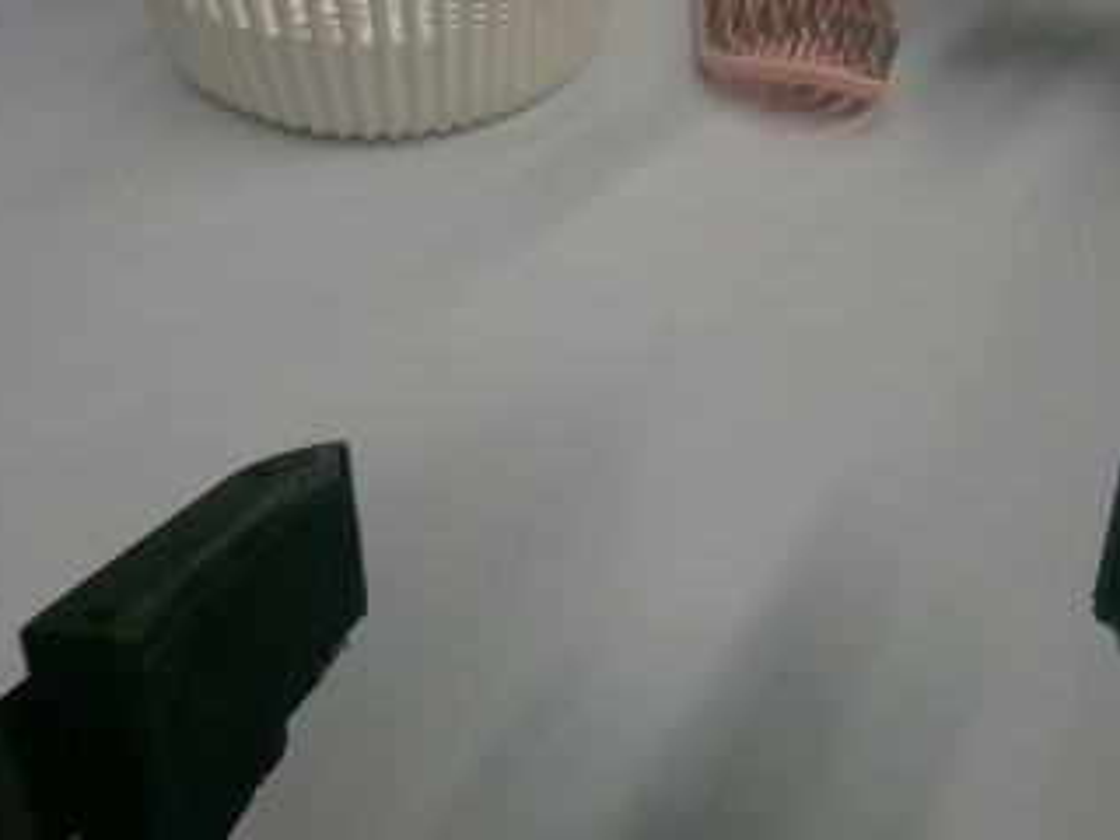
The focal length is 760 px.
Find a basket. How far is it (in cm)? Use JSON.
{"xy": [379, 64], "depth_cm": 20.4}
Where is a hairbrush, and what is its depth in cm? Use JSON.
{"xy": [803, 50], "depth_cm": 27.7}
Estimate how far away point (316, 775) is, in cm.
12.4
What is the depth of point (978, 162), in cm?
27.5
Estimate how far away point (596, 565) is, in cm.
15.5
